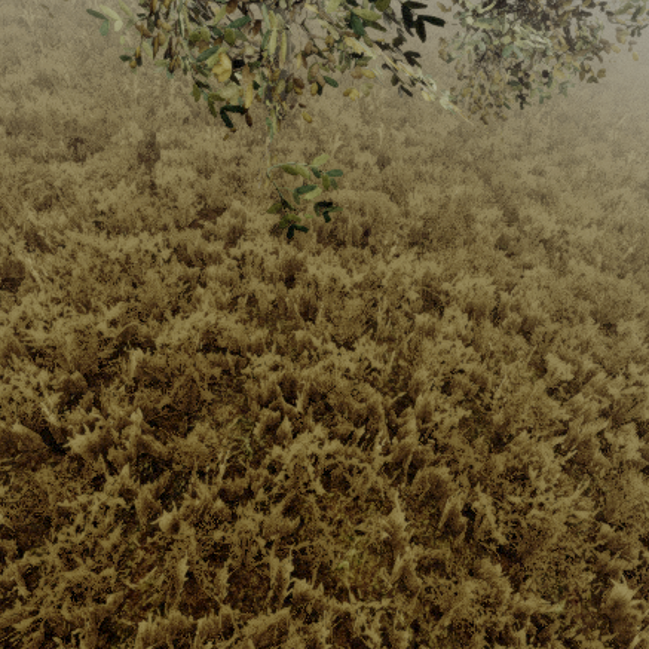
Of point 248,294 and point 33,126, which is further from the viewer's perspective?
point 33,126

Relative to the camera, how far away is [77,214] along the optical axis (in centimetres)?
586

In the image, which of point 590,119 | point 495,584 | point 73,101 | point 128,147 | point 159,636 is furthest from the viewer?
point 590,119

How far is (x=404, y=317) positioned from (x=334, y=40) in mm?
2963

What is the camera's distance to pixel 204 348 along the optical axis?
4.94m

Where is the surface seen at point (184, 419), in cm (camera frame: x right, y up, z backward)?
(-117, -79, -436)

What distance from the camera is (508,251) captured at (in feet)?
22.8

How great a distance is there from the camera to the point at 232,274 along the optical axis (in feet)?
17.8

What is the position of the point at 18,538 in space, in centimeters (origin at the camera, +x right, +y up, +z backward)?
(-201, -140, -360)

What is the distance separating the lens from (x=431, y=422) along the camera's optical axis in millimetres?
4329

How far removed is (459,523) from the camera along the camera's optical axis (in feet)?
12.5

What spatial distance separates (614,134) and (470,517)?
34.0 ft

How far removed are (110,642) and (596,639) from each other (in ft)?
10.1

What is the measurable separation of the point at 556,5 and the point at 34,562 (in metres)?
7.56

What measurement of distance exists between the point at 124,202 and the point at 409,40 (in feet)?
41.7

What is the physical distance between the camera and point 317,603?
3.37 meters

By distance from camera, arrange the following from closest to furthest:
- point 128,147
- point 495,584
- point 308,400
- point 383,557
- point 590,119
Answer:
1. point 495,584
2. point 383,557
3. point 308,400
4. point 128,147
5. point 590,119

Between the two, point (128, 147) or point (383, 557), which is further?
point (128, 147)

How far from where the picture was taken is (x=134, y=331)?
473 cm

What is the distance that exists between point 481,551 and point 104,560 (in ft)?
8.72

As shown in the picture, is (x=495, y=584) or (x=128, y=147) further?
(x=128, y=147)

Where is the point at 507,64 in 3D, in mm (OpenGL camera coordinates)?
(2620, 3729, -6246)

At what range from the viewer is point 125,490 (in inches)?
143
